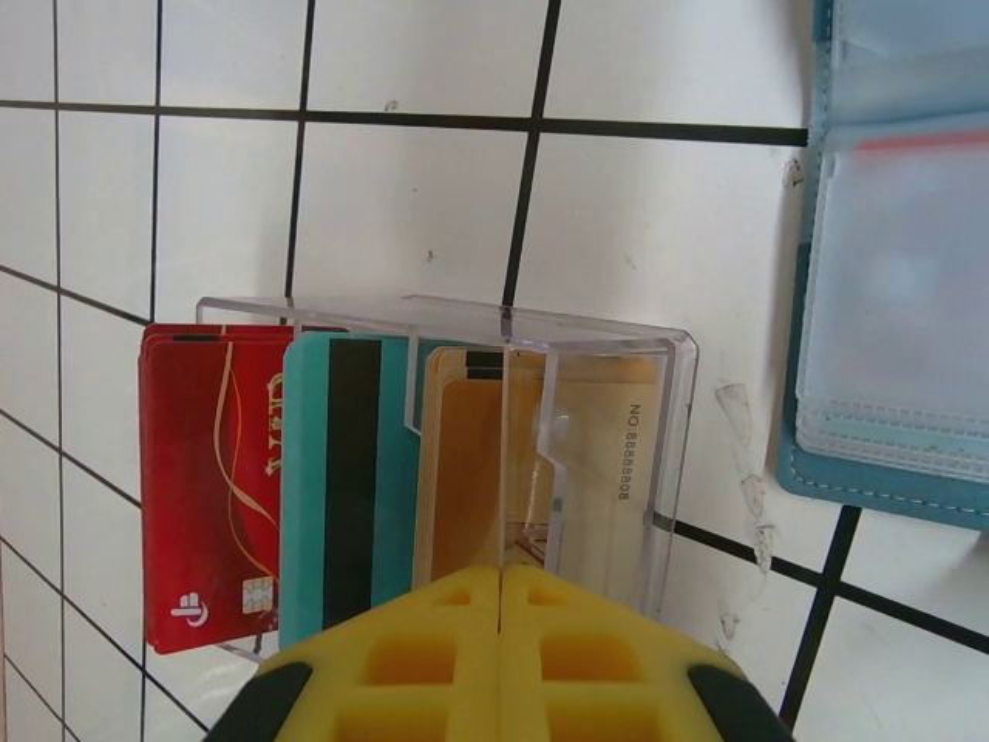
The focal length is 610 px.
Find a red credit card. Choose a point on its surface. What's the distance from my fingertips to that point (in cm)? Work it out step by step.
Where the fingertips would meet: at (500, 597), depth ≈ 9.4 cm
Red credit card: at (210, 379), depth ≈ 15.9 cm
Ahead = object depth − fingertip depth = 15.9 − 9.4 = 6.5 cm
Right of the fingertips ≈ -7.5 cm
Down from the fingertips ≈ -3.3 cm
Total distance = √(ahead² + right² + down²) = √(6.5² + (-7.5)² + (-3.3)²) = 10.5 cm
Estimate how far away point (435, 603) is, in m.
0.079
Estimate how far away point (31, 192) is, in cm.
35.3
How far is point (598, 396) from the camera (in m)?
0.142
